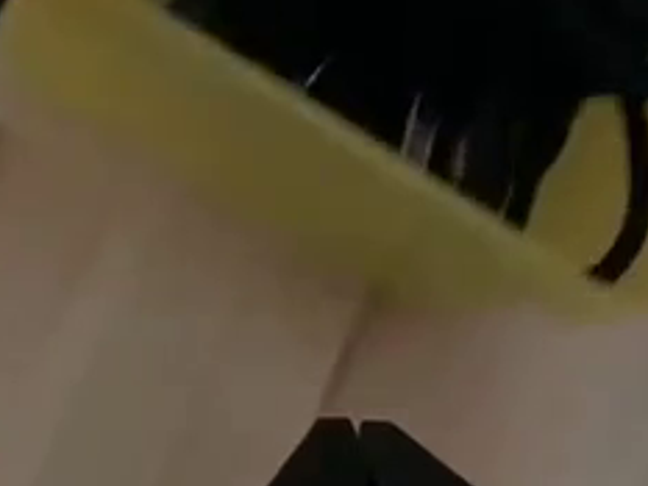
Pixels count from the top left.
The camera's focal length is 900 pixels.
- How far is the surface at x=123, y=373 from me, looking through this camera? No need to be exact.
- ~6 inches
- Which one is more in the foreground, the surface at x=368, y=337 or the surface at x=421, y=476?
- the surface at x=421, y=476
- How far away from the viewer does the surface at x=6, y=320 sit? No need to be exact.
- ~6 inches
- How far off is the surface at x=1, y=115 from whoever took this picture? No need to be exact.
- ~6 inches
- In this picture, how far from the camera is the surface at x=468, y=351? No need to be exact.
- ~7 inches
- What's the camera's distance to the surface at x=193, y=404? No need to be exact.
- ~6 inches
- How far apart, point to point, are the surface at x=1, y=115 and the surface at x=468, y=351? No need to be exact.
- ~4 inches
